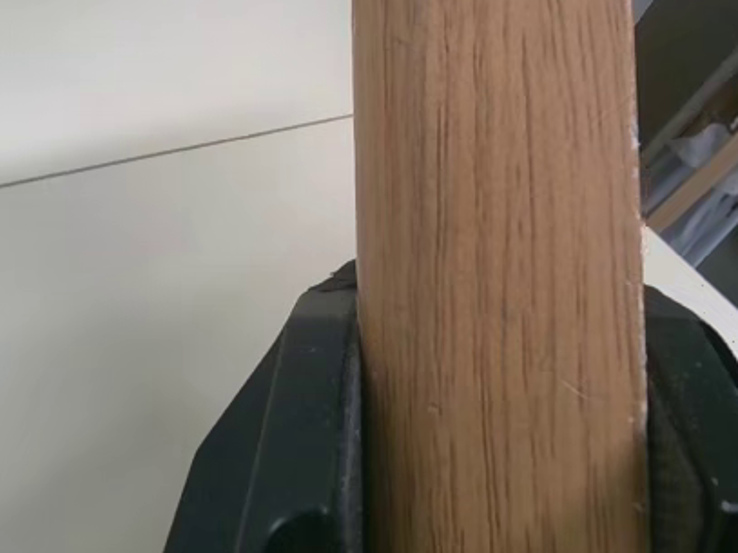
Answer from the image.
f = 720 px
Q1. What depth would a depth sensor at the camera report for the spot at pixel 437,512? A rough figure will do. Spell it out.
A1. Seven centimetres.

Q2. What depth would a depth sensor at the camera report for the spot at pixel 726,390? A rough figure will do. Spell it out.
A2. Seven centimetres.

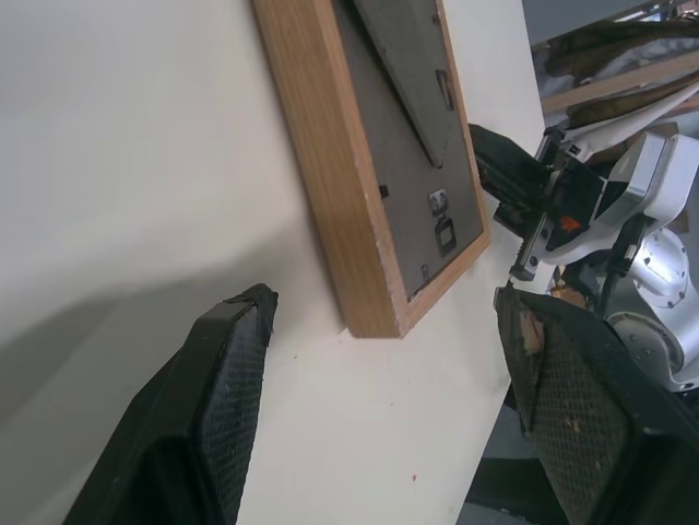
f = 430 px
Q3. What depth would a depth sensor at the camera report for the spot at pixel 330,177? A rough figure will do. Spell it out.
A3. Fourteen centimetres.

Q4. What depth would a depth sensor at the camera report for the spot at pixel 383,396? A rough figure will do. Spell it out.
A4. Eighteen centimetres.

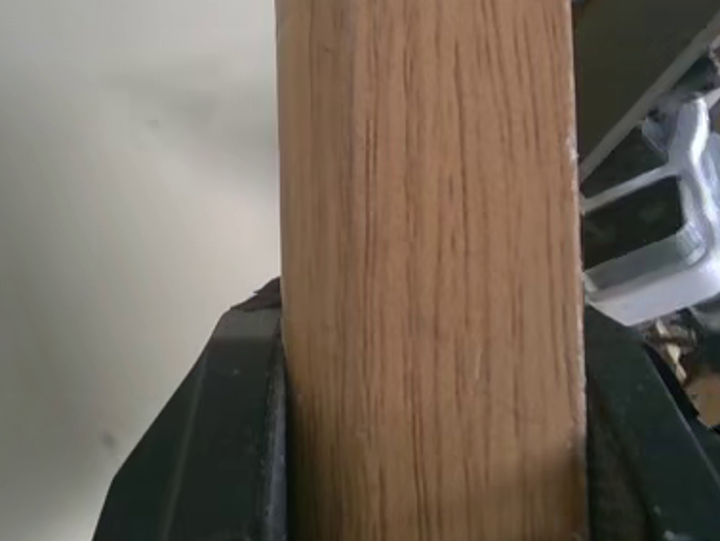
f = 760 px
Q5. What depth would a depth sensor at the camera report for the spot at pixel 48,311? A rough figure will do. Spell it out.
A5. Twenty-one centimetres.

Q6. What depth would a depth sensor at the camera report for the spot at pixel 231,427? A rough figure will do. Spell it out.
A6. Seven centimetres.

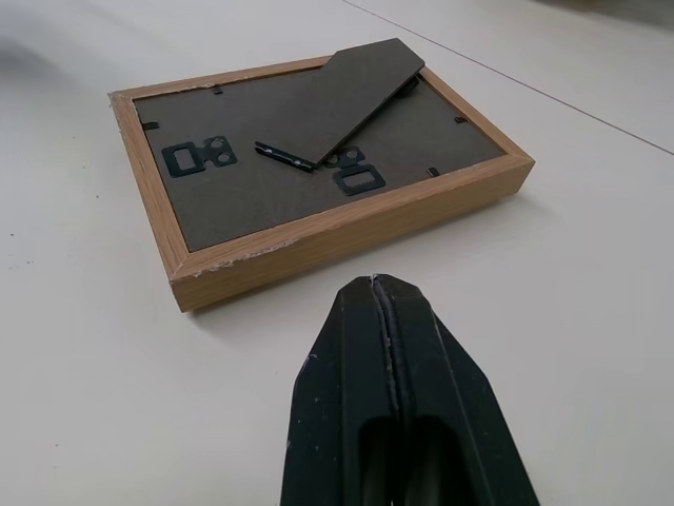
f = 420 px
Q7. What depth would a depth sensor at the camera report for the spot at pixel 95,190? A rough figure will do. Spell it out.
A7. Eighteen centimetres.

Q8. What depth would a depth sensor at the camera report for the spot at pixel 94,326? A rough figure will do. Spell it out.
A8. Fourteen centimetres.

